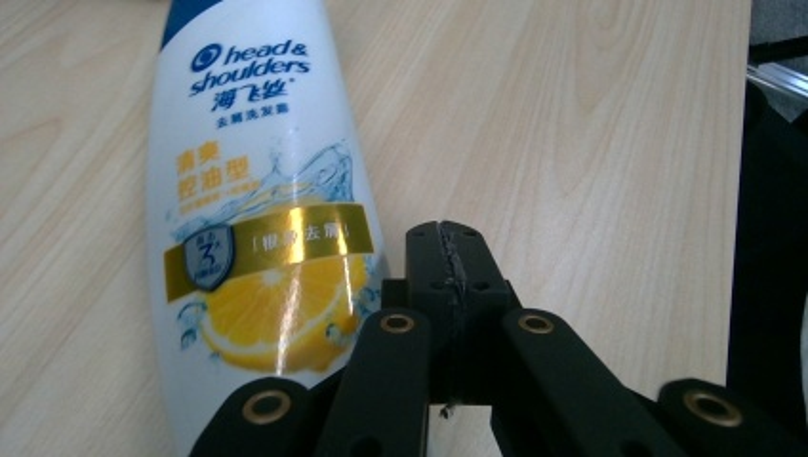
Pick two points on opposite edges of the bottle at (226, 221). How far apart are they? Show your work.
Physical span ≈ 6.0 cm
Edge pixels: (147, 231), (372, 205)
Apparent span = √((372 - 147)² + (231 - 205)²) = 226 px
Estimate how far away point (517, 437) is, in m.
0.067
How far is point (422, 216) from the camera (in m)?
0.144
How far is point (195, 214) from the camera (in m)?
0.102
